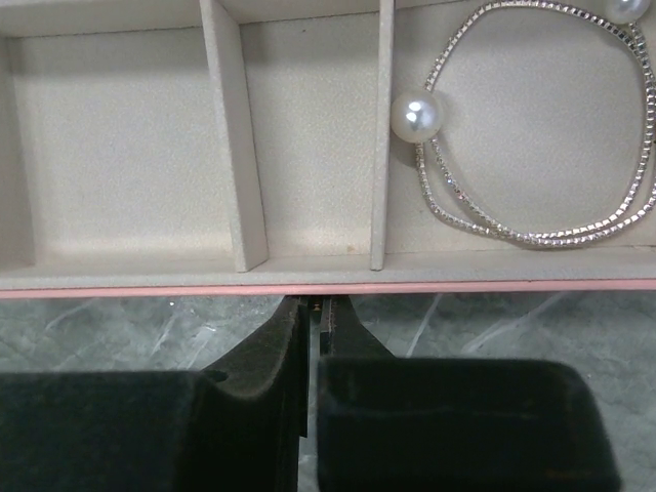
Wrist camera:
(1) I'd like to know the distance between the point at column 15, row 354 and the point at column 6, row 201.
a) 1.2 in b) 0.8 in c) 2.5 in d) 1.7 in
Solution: c)
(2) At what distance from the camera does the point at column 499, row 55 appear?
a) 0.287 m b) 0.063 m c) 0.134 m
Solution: c)
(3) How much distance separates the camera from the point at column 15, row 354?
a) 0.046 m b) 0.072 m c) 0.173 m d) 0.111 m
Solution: c)
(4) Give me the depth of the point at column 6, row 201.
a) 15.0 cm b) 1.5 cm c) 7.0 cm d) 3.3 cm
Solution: a)
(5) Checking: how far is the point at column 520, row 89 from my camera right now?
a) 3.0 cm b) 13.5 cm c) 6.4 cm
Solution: b)
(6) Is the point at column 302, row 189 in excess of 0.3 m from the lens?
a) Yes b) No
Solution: b)
